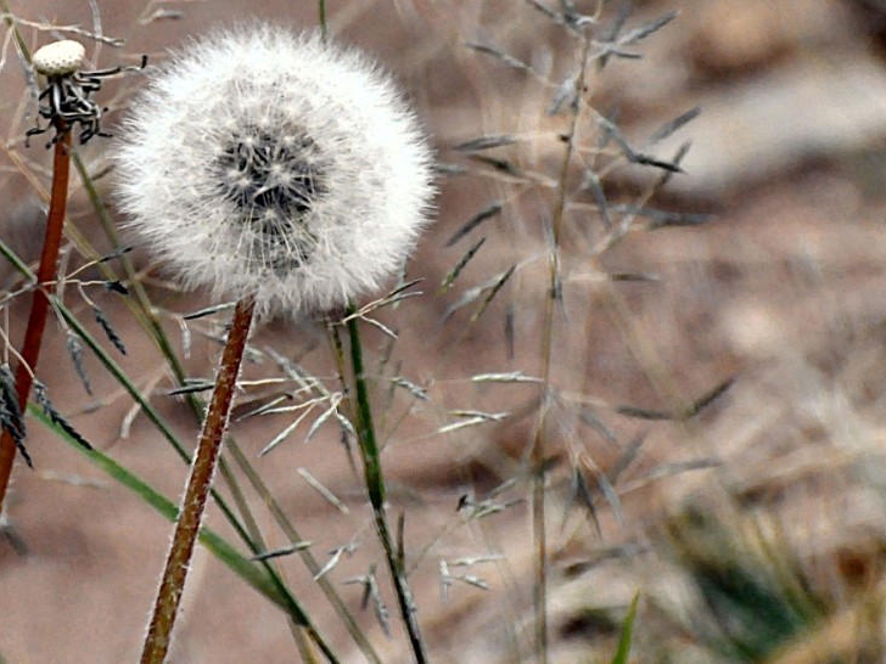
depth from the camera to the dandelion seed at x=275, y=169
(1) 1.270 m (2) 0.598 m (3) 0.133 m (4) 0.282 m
(4)
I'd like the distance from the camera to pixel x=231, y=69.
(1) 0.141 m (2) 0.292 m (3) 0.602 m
(2)
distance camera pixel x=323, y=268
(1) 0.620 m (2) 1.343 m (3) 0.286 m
(3)
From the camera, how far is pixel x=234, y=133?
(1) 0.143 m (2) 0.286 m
(2)
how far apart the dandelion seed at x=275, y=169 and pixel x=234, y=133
0.009 m
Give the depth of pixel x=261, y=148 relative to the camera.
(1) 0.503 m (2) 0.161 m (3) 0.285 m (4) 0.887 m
(3)
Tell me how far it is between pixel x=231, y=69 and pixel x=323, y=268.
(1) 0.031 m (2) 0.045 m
(1)
